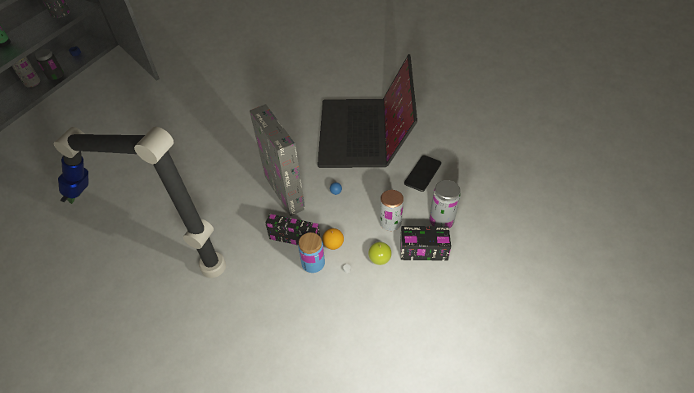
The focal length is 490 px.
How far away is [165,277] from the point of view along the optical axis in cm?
140.1

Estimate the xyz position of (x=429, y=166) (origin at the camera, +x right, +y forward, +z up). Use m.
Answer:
(0.273, 1.633, 0.099)

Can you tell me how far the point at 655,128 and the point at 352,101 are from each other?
3.532ft

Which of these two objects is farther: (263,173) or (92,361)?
(263,173)

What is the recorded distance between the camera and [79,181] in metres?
1.359

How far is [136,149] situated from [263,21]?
1406mm

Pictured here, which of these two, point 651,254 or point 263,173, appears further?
point 263,173

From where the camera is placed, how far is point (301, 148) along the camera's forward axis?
171.7 cm

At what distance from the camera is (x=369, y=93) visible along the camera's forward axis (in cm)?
189.7

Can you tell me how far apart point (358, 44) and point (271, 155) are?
3.024 feet

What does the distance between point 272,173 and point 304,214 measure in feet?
0.531

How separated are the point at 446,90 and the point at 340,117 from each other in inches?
17.07

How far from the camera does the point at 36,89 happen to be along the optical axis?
1949mm

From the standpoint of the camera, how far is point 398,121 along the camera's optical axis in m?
1.622

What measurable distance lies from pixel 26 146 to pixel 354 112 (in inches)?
46.66

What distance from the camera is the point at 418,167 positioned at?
5.355 feet

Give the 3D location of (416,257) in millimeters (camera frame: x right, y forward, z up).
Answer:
(197, 1401, -173)

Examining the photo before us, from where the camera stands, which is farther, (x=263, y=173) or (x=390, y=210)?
(x=263, y=173)

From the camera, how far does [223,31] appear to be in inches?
86.87

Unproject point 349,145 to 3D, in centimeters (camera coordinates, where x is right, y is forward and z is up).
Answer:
(0.7, 170.2, 17.7)

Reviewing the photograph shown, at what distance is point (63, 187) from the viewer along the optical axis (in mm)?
1349

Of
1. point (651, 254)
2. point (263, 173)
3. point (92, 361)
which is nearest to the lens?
point (92, 361)

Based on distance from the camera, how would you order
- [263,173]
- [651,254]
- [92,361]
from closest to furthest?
[92,361]
[651,254]
[263,173]
